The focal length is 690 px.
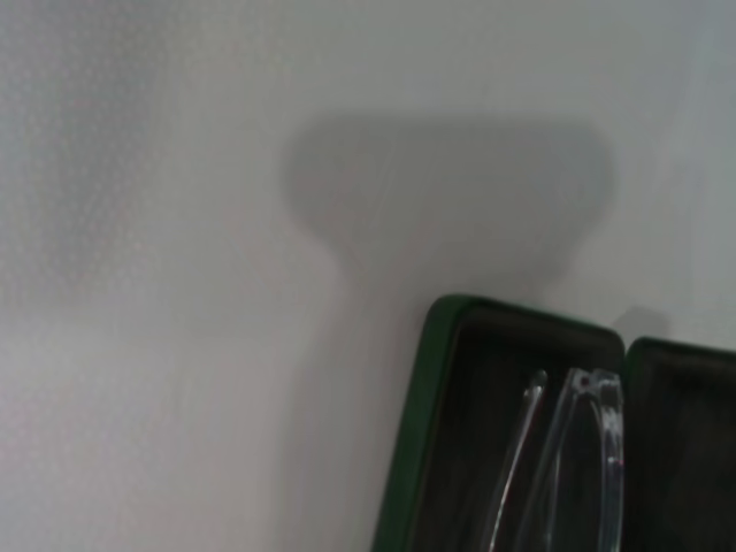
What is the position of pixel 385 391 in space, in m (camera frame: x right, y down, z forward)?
(0.003, 0.033, 0.204)

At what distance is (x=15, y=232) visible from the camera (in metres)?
0.166

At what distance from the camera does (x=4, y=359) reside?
0.544 ft

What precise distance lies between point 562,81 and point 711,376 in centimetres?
10.0

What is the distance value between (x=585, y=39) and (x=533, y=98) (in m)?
0.028

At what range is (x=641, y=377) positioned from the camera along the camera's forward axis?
0.202m

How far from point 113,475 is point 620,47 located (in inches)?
7.89

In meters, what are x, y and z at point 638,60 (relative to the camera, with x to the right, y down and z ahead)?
(0.088, -0.073, 0.235)

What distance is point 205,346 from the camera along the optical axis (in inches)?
7.21

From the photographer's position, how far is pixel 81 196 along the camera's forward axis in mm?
170

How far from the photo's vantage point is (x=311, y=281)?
19.3 cm

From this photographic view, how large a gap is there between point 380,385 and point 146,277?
72 millimetres

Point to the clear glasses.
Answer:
(565, 459)

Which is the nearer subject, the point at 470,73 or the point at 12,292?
the point at 12,292

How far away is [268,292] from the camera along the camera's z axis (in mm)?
189

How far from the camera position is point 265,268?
18.8 cm

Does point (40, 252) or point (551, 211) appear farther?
point (551, 211)
